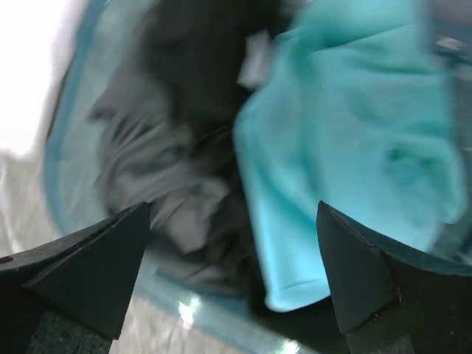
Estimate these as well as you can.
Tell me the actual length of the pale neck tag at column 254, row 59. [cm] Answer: 3.8 centimeters
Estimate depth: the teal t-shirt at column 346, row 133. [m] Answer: 0.196 meters
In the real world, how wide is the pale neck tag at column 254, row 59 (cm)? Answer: 1.7 centimeters
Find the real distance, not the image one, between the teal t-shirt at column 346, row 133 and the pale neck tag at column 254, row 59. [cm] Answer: 7.9 centimeters
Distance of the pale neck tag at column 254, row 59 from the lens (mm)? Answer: 187 millimeters
